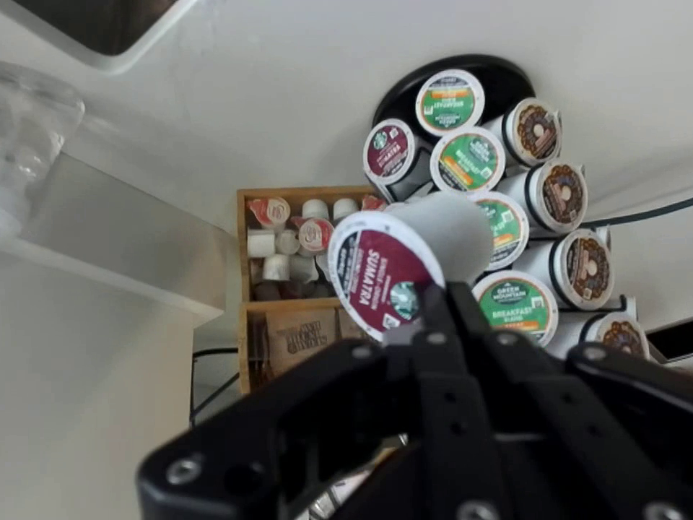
Input: what is distance of point (236, 54) to the camera
(1) 84.1 cm (2) 40.6 cm
Output: 2
Input: The wooden organiser @ (244, 274) and the stand @ (507, 81): which of them is farther from the lens?
(1) the stand (2) the wooden organiser
Output: 2
Input: Given point (525, 454) and the white coffee pod @ (383, 274), return the one farther from the camera.
(1) point (525, 454) (2) the white coffee pod @ (383, 274)
Output: 2
Input: How far do you reckon the stand @ (507, 81) is from point (220, 482)?
(1) 91.5 cm (2) 43.1 cm
Output: 2
